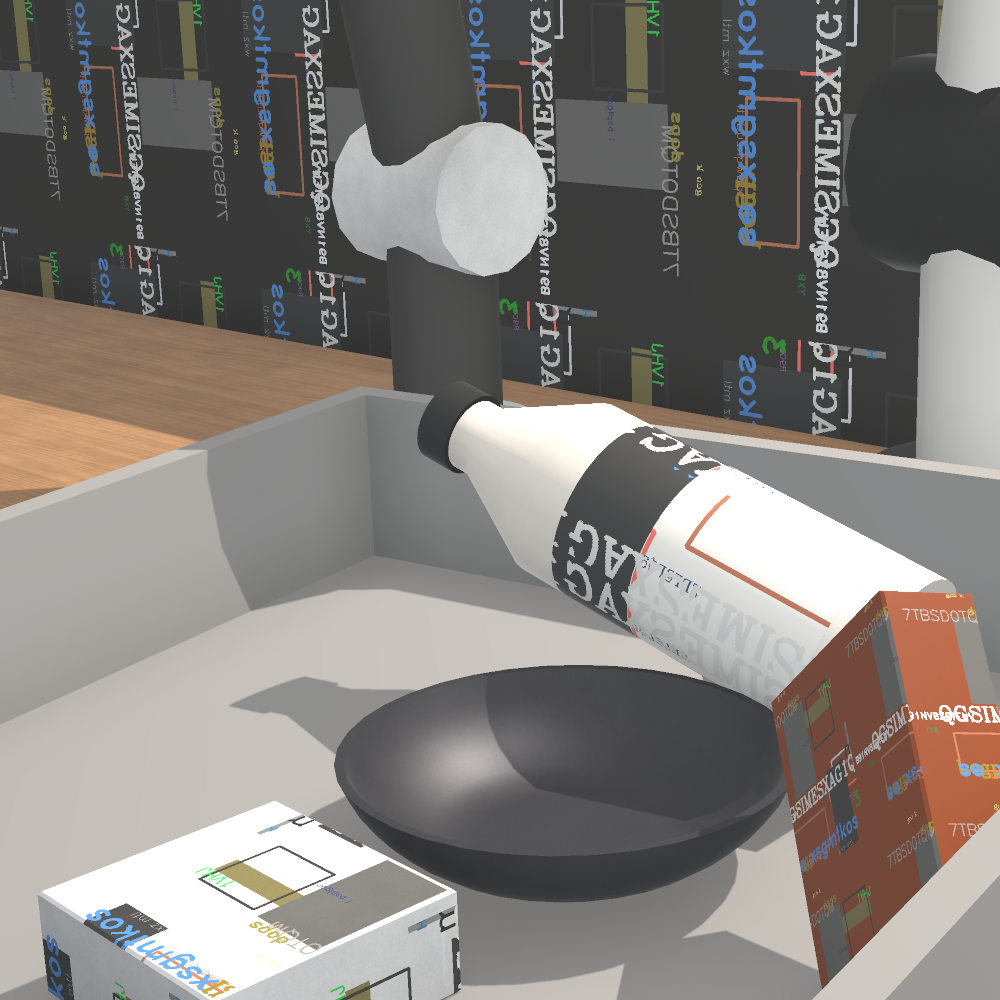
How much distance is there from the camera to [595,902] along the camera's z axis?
0.567 m

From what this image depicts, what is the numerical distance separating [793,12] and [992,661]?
1.356ft

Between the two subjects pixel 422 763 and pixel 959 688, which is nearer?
pixel 959 688

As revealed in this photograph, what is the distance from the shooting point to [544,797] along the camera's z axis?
2.050 ft

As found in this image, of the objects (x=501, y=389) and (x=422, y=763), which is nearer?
(x=422, y=763)

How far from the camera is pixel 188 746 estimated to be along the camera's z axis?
68.3 cm

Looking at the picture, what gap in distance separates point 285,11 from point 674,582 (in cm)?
73.7

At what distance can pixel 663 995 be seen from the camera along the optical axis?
51.8 centimetres

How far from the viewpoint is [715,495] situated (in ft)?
2.071

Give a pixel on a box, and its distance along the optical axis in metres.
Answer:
(252, 920), 0.502 metres

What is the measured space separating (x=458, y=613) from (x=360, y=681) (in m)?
0.078

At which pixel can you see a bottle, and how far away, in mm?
[665, 536], 628 mm

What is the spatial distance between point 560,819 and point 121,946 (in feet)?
0.531

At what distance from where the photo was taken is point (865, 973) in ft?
1.267

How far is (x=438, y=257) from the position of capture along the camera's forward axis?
3.005ft

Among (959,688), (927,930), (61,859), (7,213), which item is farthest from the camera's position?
(7,213)

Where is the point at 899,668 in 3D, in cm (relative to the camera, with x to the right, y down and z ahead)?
(9.4, 4.0, 47.3)

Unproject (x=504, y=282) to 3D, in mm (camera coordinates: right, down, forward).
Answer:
(3, -128, 1181)

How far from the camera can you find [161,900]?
51.4cm
